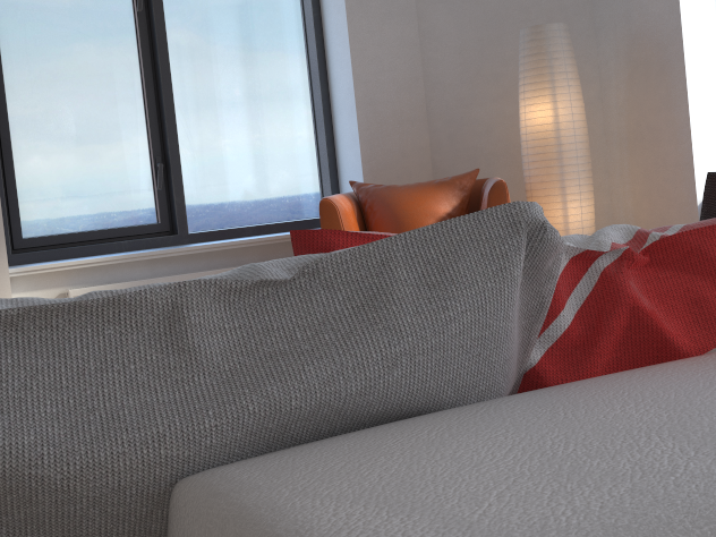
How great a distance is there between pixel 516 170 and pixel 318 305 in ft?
17.0

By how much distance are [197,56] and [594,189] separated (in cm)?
236

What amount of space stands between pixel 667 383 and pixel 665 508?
19 centimetres

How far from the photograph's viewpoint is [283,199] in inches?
235

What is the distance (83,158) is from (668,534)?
5.37m

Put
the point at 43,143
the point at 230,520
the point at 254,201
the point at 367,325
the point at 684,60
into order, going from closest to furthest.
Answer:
the point at 230,520
the point at 367,325
the point at 684,60
the point at 43,143
the point at 254,201

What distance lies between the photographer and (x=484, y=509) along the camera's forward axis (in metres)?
0.41

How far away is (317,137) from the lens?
6030 mm

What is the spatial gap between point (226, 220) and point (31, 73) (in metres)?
1.34

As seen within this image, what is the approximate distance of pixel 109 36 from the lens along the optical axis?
5.49m

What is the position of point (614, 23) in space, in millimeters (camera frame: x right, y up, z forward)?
(1360, 1301, 5292)

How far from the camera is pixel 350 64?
18.4 ft

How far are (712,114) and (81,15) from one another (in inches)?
132

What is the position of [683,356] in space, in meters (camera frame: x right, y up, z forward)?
(0.24, -0.07, 0.76)

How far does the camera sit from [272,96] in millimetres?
5904

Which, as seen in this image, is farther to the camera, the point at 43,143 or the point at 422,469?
the point at 43,143

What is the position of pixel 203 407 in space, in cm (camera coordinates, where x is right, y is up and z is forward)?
(-9, -8, 56)

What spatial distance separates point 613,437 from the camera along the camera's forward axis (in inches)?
19.1

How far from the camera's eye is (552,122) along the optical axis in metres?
5.06

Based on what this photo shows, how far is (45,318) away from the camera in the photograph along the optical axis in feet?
1.86

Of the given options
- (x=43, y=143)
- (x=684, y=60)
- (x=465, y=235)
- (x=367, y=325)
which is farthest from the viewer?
(x=43, y=143)

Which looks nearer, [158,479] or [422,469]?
[422,469]
